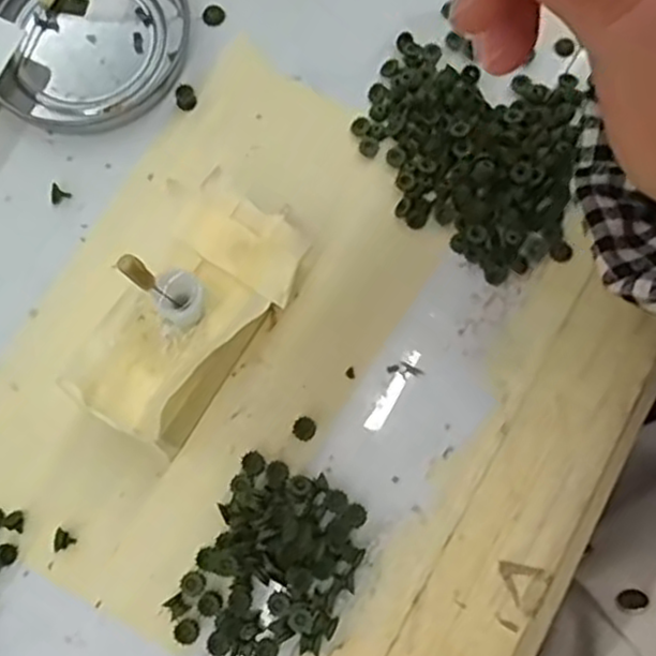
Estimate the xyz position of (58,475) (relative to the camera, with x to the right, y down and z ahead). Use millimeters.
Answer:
(-90, 49, 251)

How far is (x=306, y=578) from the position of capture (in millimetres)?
234

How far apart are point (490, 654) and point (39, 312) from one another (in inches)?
7.41

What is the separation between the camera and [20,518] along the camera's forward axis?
246 millimetres

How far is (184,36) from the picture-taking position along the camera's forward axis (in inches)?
11.45

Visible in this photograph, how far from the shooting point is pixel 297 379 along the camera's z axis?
0.26 metres

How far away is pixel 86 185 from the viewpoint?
0.28 m

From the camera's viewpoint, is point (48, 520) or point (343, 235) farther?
point (343, 235)

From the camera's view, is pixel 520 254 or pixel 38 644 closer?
pixel 38 644

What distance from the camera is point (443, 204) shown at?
276 millimetres

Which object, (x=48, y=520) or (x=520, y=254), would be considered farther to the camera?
(x=520, y=254)

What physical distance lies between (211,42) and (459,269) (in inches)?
5.00

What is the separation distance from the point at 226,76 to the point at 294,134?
0.04m

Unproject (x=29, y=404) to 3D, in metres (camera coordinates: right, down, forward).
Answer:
(-0.102, 0.026, 0.258)

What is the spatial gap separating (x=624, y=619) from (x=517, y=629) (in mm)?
64

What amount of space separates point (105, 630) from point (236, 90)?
19.5 centimetres

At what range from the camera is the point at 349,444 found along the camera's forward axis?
0.26 metres

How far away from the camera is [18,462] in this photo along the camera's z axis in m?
0.25

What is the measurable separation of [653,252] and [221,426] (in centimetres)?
14.2

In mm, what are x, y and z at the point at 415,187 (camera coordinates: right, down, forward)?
(31, -49, 277)

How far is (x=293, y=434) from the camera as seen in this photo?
0.833ft
